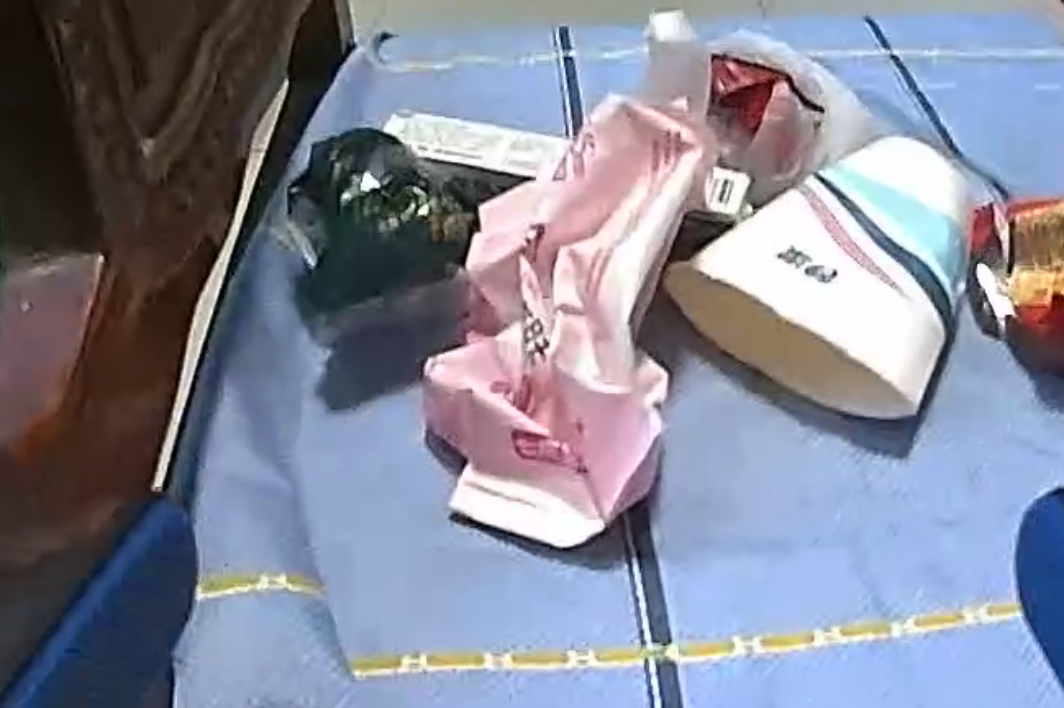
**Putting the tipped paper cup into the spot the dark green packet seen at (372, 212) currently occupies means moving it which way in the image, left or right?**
left

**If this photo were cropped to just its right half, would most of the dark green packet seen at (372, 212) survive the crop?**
no

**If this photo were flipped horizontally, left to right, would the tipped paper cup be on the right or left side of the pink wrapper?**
left

